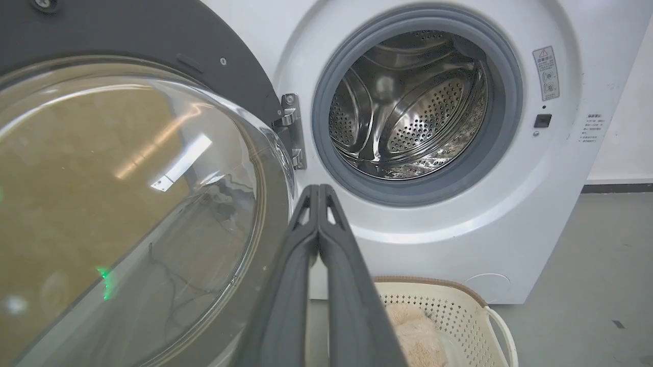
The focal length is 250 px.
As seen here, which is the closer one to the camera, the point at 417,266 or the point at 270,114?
the point at 270,114

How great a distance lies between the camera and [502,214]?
1.499 ft

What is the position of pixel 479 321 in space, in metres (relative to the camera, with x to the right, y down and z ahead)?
(0.307, 0.282, 0.469)

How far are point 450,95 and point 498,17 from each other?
0.37 m

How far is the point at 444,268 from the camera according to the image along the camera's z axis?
0.54m

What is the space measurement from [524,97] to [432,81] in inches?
13.40

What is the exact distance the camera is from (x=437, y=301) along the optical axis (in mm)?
537

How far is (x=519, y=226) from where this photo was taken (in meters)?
0.46

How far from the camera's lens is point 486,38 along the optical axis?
33.8 cm

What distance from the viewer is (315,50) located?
1.243 feet

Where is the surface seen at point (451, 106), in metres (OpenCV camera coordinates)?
(0.359, -0.196, 0.680)

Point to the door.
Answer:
(128, 203)

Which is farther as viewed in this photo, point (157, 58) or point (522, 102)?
point (522, 102)

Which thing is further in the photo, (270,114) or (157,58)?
(270,114)

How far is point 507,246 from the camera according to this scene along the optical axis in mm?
490

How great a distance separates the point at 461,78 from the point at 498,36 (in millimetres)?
349

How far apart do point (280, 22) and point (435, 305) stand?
62.2 centimetres

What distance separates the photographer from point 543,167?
41.5 cm
